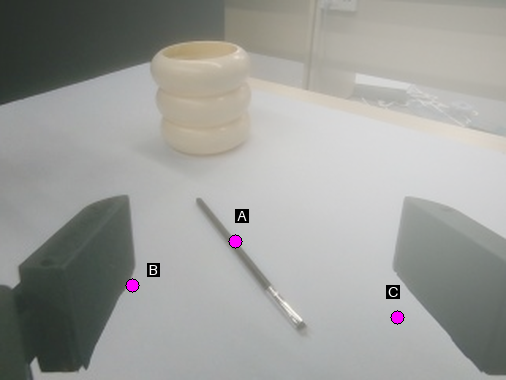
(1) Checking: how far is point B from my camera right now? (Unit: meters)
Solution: 0.232 m
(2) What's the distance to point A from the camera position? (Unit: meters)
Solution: 0.263 m
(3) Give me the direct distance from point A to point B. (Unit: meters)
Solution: 0.080 m
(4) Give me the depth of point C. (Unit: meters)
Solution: 0.217 m
